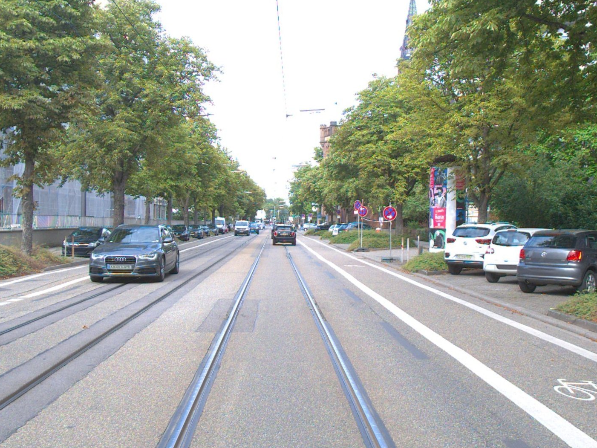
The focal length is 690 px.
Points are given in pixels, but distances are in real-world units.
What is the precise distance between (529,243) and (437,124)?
10.1m

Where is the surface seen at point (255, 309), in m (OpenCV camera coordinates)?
(-0.78, 1.45, 12.30)

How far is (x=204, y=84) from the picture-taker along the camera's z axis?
121ft

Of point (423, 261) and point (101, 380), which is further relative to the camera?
point (423, 261)

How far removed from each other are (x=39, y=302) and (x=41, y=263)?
1067 centimetres

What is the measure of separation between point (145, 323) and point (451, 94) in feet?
66.1

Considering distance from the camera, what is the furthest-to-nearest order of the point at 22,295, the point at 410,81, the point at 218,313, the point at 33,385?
1. the point at 410,81
2. the point at 22,295
3. the point at 218,313
4. the point at 33,385

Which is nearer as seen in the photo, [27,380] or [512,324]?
[27,380]

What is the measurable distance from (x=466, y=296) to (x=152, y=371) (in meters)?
10.3

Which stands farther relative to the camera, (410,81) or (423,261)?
(410,81)

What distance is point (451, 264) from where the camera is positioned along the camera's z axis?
22597 mm

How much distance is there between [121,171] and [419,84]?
14838 mm

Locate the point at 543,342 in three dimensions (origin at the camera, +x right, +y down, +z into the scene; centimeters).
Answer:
(335, 154, 950)

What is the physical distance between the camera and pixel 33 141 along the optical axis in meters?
23.5

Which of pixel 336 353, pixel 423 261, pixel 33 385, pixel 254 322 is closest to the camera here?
pixel 33 385

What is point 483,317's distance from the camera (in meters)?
12.0

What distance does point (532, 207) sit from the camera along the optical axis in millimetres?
32911

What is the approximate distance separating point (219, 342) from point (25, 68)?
15648 mm

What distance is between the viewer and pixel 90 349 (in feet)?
27.1

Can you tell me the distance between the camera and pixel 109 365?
727 centimetres

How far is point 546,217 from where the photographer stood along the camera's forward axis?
112 ft

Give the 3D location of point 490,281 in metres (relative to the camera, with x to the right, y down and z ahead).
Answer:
(5.43, 1.56, 19.66)

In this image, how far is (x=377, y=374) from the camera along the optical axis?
6.98 metres
